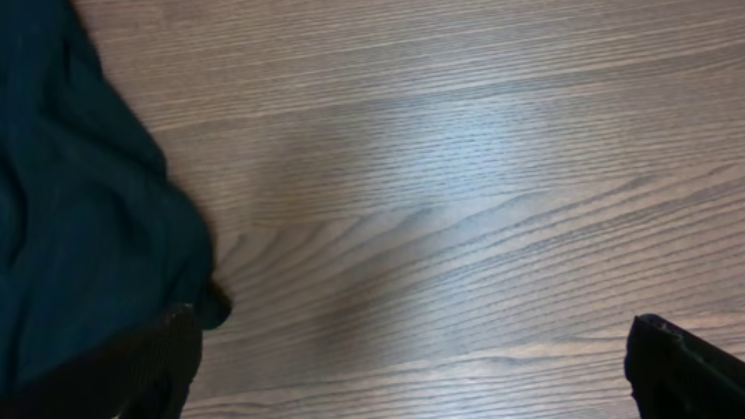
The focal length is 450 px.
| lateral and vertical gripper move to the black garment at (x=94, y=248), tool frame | left 9 inches and down 4 inches |
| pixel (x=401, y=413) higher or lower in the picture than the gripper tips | lower |
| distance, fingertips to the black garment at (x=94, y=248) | 12 inches |
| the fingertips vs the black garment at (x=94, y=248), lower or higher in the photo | lower |
